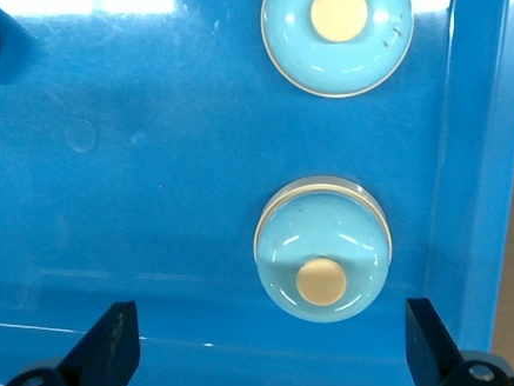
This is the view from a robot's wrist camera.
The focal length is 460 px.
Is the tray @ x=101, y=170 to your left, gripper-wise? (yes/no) yes
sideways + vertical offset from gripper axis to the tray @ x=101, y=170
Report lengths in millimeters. 87 millimeters left, 39 millimeters up.
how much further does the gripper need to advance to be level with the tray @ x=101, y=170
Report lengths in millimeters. About 64 millimeters.
